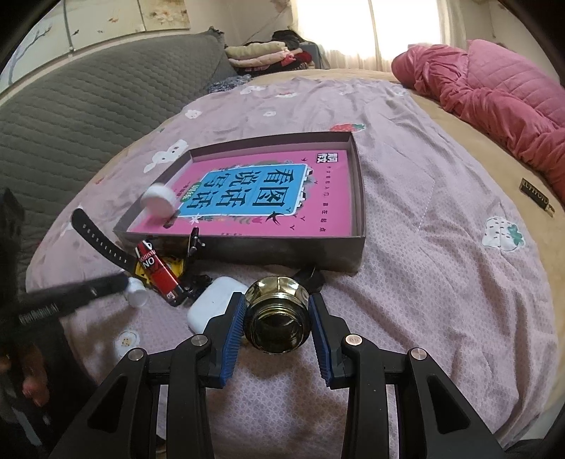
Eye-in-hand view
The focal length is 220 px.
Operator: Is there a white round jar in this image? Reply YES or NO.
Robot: YES
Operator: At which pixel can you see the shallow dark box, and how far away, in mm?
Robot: (x=283, y=249), 173 mm
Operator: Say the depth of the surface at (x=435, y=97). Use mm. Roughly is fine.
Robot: 525
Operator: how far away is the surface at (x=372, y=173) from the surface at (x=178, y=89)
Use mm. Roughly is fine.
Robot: 1261
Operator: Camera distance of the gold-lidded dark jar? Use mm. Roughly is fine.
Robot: 104
